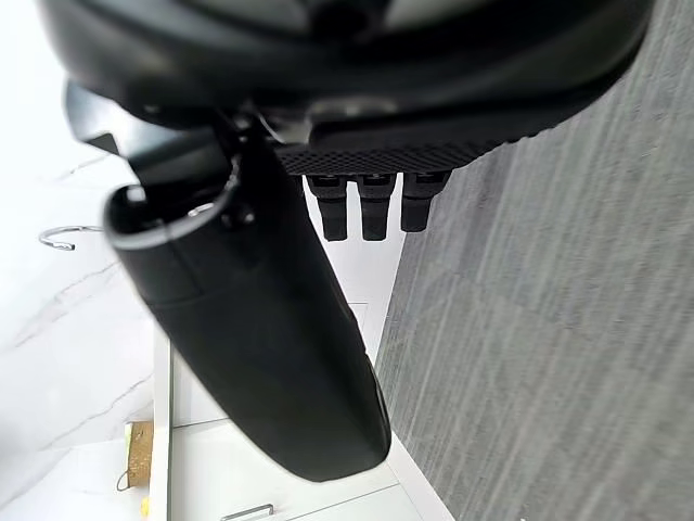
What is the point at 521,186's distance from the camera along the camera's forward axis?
29.82 inches

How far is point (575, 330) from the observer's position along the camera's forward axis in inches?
25.35

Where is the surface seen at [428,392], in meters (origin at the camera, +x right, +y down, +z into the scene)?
(0.234, 0.393, 1.012)

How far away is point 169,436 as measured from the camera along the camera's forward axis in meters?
0.976

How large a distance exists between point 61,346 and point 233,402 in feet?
5.498

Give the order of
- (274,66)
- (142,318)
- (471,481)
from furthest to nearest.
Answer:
(142,318), (471,481), (274,66)

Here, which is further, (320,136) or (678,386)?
(678,386)

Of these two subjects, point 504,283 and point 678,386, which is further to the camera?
point 504,283

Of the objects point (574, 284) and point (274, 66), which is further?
point (574, 284)

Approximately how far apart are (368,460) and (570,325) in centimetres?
72.6

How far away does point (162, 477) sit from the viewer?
33.32 inches

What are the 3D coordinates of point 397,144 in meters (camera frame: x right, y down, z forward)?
(0.008, -0.023, 0.061)

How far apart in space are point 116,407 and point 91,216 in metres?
0.867

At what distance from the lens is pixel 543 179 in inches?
27.91

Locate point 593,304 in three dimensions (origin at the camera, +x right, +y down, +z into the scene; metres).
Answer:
(0.456, 0.073, 0.617)

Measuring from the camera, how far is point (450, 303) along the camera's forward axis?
944mm

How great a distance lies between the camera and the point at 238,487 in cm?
87.2

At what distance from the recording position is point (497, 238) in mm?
810

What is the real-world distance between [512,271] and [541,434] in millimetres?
356

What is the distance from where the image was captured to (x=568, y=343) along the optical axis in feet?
2.145

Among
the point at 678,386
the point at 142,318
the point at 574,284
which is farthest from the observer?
the point at 142,318

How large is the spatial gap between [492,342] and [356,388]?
0.841 m

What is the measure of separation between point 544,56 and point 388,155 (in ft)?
0.118
